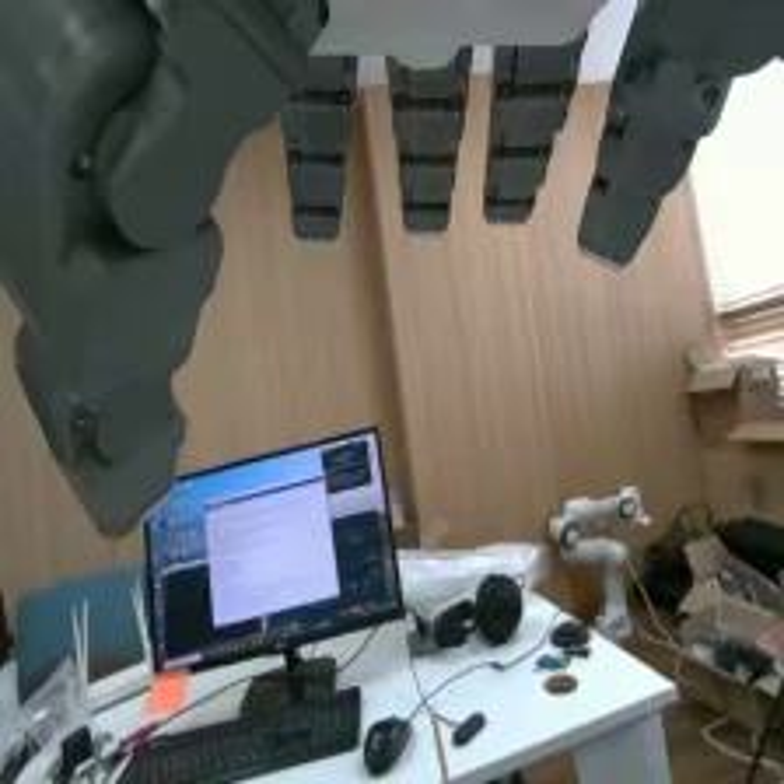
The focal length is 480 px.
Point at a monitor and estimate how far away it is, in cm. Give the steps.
Pixel: (288, 551)
Edge pixels: (149, 574), (390, 530)
Size in the image = sqrt((390 - 149)**2 + (574 - 530)**2) = 245 px
Actual size ~ 52.9 cm
Distance from the camera = focal length * actual size / size in the image = 480 * 52.9 / 245 = 103.6 cm
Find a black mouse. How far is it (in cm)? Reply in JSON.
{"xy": [386, 740], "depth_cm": 75.4}
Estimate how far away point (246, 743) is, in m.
0.860
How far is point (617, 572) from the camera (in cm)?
252.6
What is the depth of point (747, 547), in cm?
214.5
